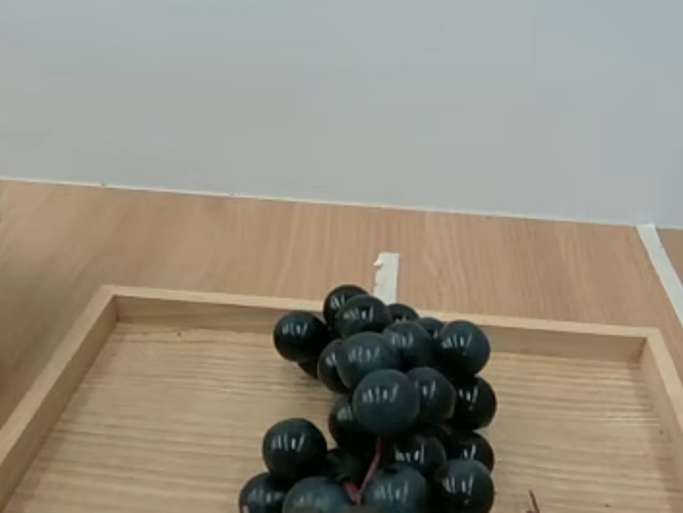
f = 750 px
Less than 100 centimeters from the camera: is that where the point at x=610, y=217 is? Return a boolean. True
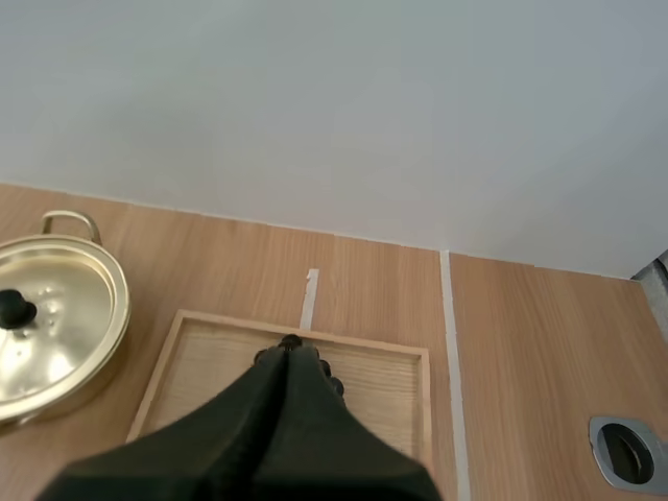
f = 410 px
Less than 60 centimeters from the camera: is that where the point at x=160, y=340 is? Return a boolean. True
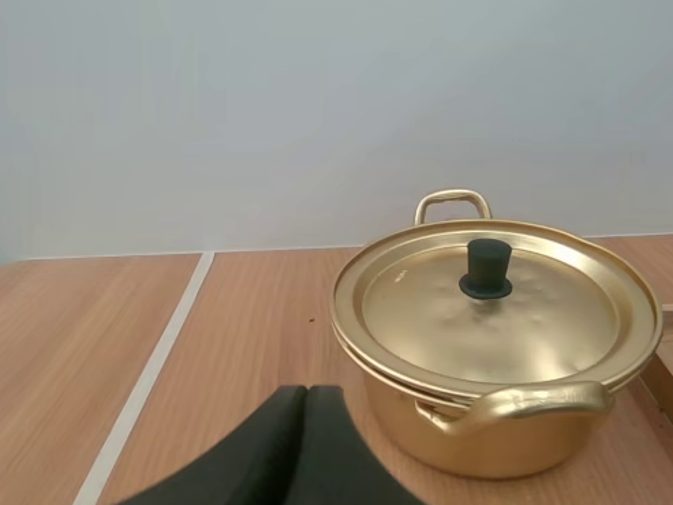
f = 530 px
Less than 80 centimeters from the camera: is that where the point at x=377, y=250 is? Return a boolean. True
